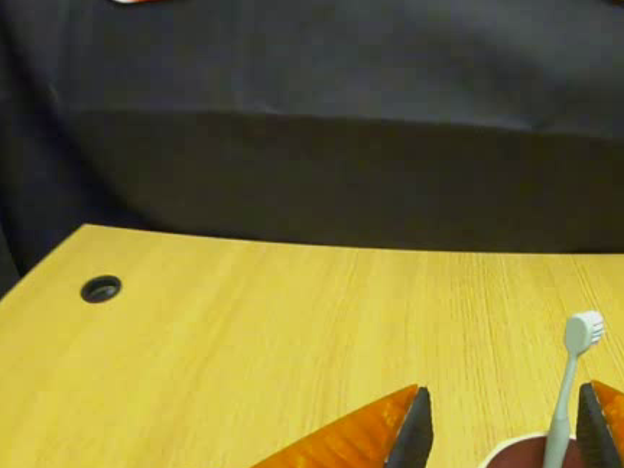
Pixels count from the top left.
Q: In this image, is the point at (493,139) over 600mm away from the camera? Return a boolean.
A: False
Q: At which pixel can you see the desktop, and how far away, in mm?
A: (202,369), 369mm
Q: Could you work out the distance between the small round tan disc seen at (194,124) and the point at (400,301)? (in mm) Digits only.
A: Not found
